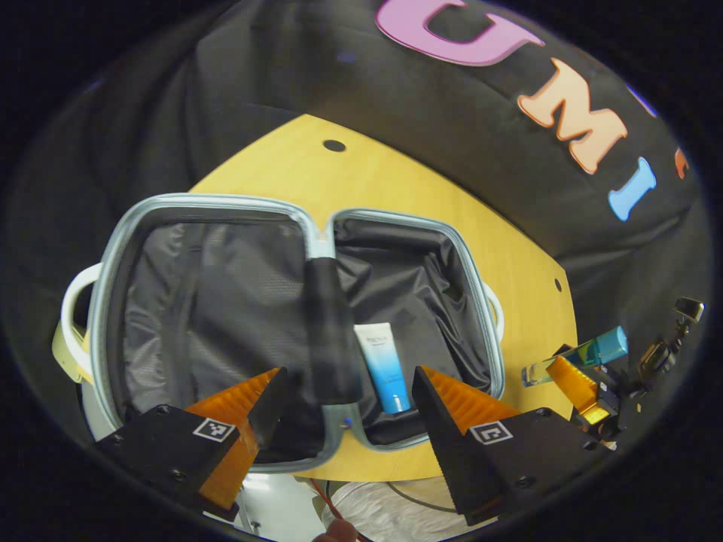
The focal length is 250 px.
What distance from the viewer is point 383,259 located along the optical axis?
33.9 cm

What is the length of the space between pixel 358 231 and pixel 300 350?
181mm

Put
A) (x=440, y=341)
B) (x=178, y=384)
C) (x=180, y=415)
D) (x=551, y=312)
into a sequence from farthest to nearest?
(x=551, y=312) > (x=440, y=341) > (x=178, y=384) > (x=180, y=415)

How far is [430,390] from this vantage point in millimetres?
109

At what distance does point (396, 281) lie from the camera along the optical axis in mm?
332

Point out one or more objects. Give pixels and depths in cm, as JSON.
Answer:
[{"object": "pale-blue suitcase", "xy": [205, 202], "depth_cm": 21.5}, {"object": "white-and-blue tube", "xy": [382, 366], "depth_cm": 25.0}]

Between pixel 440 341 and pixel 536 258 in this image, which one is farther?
pixel 536 258

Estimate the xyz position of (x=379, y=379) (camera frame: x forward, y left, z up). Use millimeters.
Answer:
(240, -21, -136)

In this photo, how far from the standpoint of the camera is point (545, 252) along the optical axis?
0.688 meters

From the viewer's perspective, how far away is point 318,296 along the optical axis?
0.707 feet

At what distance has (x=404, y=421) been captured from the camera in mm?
223

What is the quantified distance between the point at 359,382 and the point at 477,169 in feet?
2.020

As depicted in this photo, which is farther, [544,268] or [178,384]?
[544,268]

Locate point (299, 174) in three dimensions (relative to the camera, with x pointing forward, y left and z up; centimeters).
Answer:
(38.8, 11.0, 19.7)

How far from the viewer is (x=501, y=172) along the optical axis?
0.507 m

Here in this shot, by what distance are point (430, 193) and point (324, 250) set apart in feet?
1.322

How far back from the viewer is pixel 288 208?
25.5 cm

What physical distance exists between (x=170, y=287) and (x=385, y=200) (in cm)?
39.2
